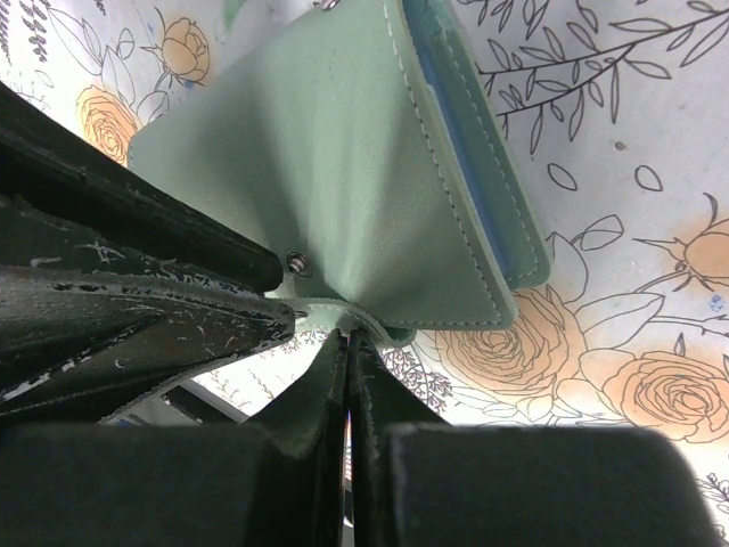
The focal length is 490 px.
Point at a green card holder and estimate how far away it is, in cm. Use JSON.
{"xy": [332, 148], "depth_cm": 10.7}
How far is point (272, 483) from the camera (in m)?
0.036
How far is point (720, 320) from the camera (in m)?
0.099
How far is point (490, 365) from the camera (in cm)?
13.7
